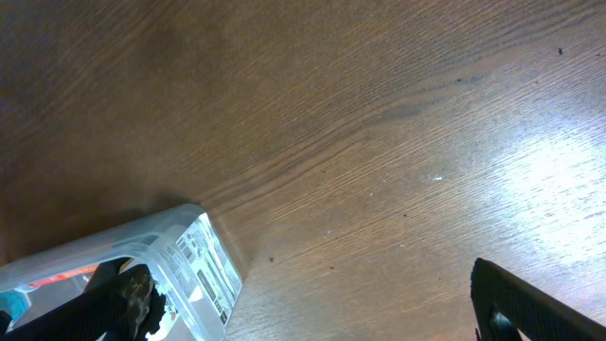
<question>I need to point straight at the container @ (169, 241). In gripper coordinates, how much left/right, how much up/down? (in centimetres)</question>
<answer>left: 10.2, then down: 7.7</answer>
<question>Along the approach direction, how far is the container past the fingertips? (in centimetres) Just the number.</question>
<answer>11.9</answer>
